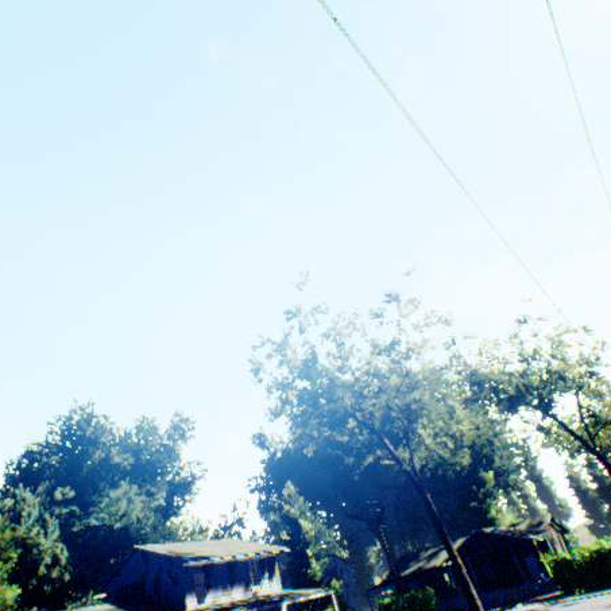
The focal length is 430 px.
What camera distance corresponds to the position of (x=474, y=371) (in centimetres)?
5646

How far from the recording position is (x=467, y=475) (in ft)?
255

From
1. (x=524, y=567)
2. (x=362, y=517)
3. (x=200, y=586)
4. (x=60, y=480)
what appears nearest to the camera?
(x=200, y=586)

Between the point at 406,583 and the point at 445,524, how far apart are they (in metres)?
22.3

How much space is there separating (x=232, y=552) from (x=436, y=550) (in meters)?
38.5

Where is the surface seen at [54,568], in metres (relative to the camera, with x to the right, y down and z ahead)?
(-24.49, 25.90, 40.68)

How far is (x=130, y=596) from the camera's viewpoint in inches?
1321

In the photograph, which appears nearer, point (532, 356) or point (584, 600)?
point (584, 600)

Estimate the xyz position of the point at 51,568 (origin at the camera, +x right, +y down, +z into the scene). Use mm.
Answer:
(-24440, 25575, 40137)

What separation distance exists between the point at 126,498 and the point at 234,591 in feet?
50.1

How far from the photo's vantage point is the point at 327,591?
3436cm

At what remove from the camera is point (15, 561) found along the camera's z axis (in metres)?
39.4

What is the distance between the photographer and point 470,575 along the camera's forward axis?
5621cm

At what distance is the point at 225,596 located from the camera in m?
32.8

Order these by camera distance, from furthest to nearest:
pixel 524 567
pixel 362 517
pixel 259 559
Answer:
pixel 362 517 → pixel 524 567 → pixel 259 559

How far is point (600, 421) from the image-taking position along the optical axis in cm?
5357

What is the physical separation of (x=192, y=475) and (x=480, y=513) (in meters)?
50.5

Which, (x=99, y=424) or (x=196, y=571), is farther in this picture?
(x=99, y=424)

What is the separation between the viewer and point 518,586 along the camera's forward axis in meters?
48.9

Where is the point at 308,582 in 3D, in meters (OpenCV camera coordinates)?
(-0.07, 37.08, 59.24)

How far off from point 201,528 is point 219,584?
4864 cm

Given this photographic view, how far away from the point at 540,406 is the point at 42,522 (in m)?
55.4

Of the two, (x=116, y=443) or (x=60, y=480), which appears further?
(x=116, y=443)
